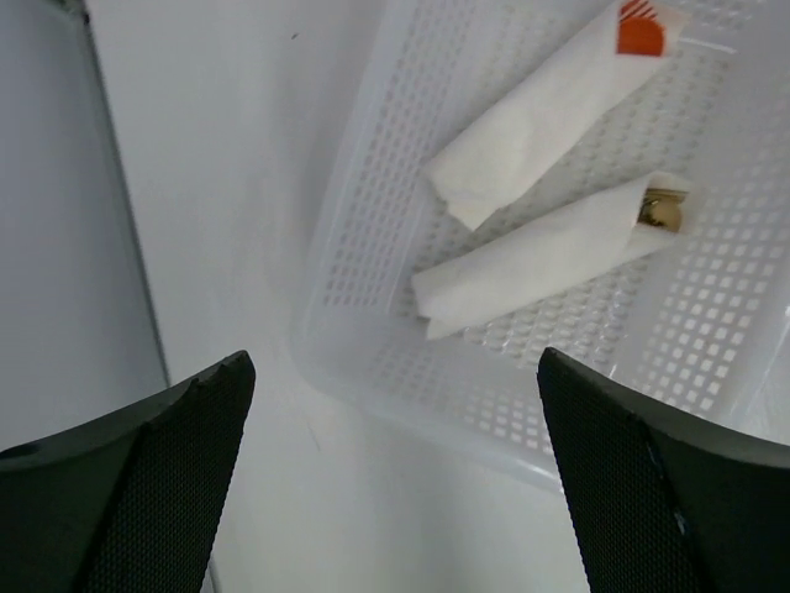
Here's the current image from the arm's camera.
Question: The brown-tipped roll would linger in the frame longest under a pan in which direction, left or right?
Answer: Right

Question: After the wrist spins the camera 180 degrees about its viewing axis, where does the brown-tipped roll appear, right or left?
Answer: Left

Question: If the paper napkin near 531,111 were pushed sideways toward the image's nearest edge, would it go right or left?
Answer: Right

